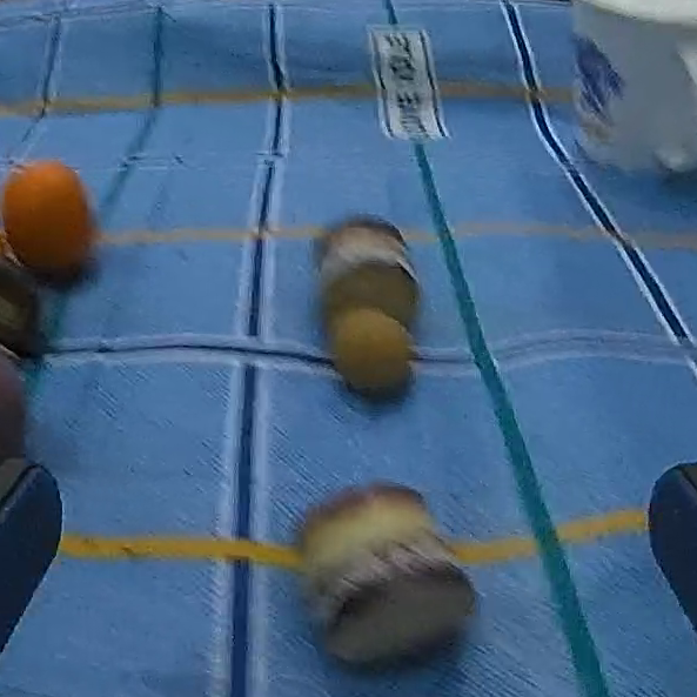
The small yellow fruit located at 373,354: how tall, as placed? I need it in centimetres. 1.6 cm.
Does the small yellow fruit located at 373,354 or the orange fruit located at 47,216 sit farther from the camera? The orange fruit.
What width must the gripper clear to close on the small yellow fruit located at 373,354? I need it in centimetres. 2.5 cm.
